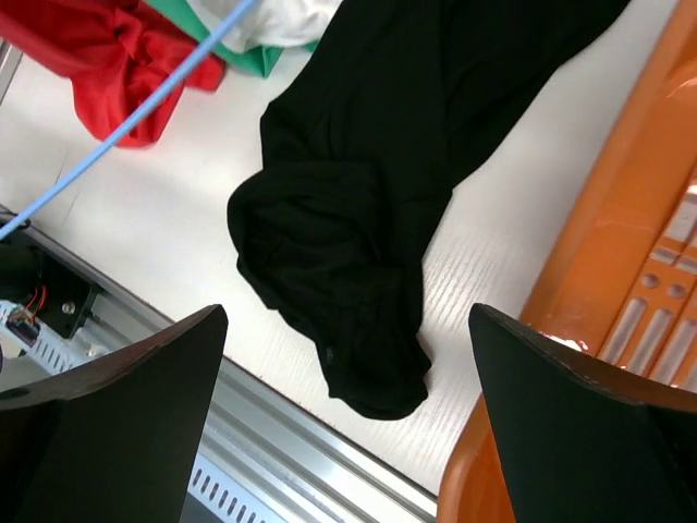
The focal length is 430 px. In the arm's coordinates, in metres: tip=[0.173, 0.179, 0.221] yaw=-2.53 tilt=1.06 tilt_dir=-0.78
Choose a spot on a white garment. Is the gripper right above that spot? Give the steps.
White garment: pixel (279, 22)
Where the gripper would land: (430, 324)
Error right in the image ≈ -0.115 m
Error up in the image ≈ 0.264 m
Image right, in the arm's axes = (cos(yaw), sin(yaw)) = (cos(-2.53), sin(-2.53)) = (-0.819, -0.574)
Image up, in the arm's axes = (-sin(yaw), cos(yaw)) = (0.574, -0.819)
Move = error right * image right + error up * image up = -0.115 * (-0.819, -0.574) + 0.264 * (0.574, -0.819) = (0.246, -0.150) m
Target = tip + move = (0.173, 0.179) + (0.246, -0.150) = (0.419, 0.029) m
Length of the move = sqrt(0.246^2 + (-0.150)^2) = 0.288 m
Lined up (within 0.02 m)? 0.288 >= 0.02, so no
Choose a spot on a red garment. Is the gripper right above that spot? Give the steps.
Red garment: pixel (117, 48)
Where the gripper would land: (430, 324)
Error right in the image ≈ -0.297 m
Error up in the image ≈ 0.279 m
Image right, in the arm's axes = (cos(yaw), sin(yaw)) = (cos(-2.53), sin(-2.53)) = (-0.819, -0.574)
Image up, in the arm's axes = (-sin(yaw), cos(yaw)) = (0.574, -0.819)
Move = error right * image right + error up * image up = -0.297 * (-0.819, -0.574) + 0.279 * (0.574, -0.819) = (0.403, -0.058) m
Target = tip + move = (0.173, 0.179) + (0.403, -0.058) = (0.576, 0.121) m
Length of the move = sqrt(0.403^2 + (-0.058)^2) = 0.407 m
Lined up (within 0.02 m)? 0.407 >= 0.02, so no
